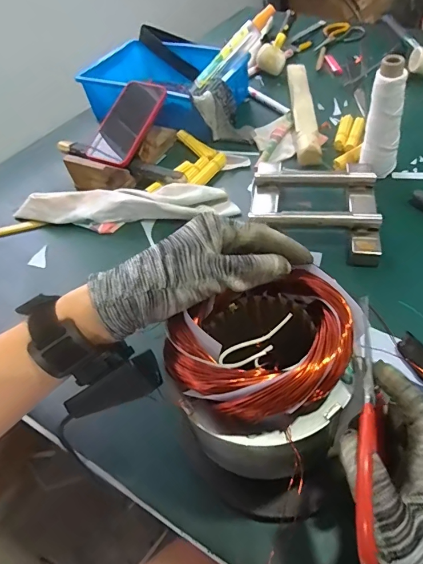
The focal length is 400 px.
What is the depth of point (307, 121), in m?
0.74
